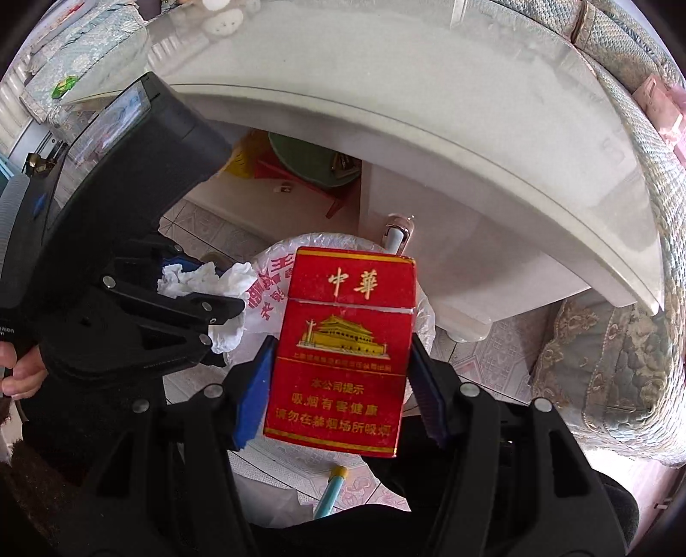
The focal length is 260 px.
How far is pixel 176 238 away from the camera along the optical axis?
614 mm

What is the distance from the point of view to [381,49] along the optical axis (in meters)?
0.14

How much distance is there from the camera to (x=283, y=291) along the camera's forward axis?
14.72 inches

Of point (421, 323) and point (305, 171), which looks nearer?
point (421, 323)

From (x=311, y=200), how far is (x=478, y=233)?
1.191ft

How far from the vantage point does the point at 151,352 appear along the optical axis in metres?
0.08

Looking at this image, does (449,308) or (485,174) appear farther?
(449,308)

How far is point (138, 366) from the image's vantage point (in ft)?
0.23

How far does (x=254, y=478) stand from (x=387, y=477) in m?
0.35

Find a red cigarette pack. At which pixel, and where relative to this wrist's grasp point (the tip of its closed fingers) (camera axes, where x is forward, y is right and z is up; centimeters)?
(343,351), offset (-2.7, -0.1, 0.6)

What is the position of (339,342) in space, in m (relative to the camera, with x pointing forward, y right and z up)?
(0.104, -0.002, -0.027)

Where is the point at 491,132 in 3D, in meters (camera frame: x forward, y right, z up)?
(0.116, 0.083, 0.081)

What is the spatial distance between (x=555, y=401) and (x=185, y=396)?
2.516 feet

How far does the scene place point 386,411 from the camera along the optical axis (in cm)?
9.2

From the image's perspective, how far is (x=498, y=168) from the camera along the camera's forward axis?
0.361 ft

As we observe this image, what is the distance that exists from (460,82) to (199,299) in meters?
0.22

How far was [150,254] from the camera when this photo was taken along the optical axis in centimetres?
13.4
